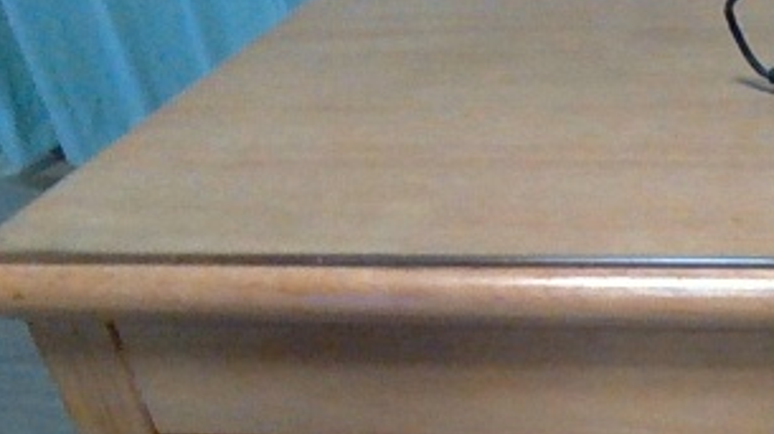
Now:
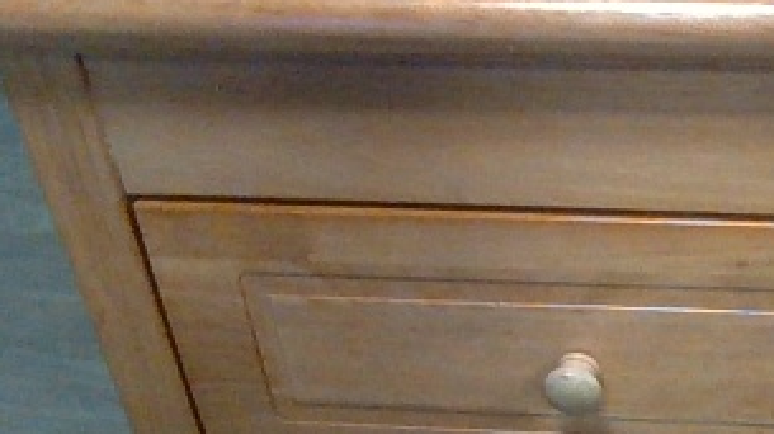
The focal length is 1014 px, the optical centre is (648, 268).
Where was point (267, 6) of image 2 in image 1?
[291, 283]
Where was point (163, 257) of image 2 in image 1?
out of view
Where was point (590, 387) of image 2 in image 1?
out of view
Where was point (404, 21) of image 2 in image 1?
[423, 297]
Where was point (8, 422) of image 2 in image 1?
out of view
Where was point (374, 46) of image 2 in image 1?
[395, 318]
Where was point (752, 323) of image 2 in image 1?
out of view
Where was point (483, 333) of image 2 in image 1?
out of view
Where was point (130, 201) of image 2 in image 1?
out of view
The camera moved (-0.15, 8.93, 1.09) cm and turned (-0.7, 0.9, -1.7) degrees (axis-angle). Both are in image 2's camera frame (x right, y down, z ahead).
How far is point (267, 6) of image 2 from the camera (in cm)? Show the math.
Match in image 1: (291, 283)
Lens distortion: small
With the camera's turn undone = (291, 283) rotated by (0.7, -0.9, 1.7) degrees = (273, 260)
Disparity in y = 260 - 6 = 254 px
Pixels from centre = 260 - 268 = -8 px
Depth = (focal length · move down - pixels from centre · move ahead) / disparity = (1014 · 8.93 - (-8) · 1.09) / 254 = (9055.02 - (-8.72)) / 254 = 9063.74 / 254 = 35.7 cm
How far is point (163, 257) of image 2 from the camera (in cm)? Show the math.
Match in image 1: out of view, so can't triangulate
Estimated depth ≈ 42.5 cm
